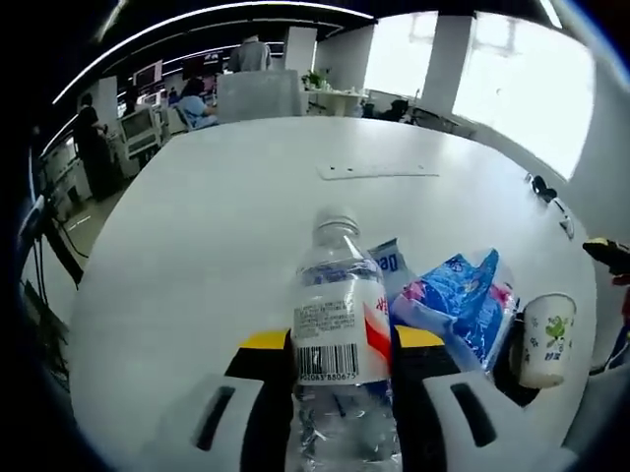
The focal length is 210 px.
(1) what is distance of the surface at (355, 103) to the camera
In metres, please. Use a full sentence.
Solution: The surface at (355, 103) is at a depth of 2.826 m.
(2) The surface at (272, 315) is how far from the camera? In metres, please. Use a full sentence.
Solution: The surface at (272, 315) sits 0.163 m from the camera.
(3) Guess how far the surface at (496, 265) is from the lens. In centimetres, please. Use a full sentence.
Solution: The surface at (496, 265) lies at roughly 16.6 cm from the camera.
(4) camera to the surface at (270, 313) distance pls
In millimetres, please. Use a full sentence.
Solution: The surface at (270, 313) is at a depth of 164 mm.
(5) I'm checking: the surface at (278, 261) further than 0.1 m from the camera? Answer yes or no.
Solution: yes
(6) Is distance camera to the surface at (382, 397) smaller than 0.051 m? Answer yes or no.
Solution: no
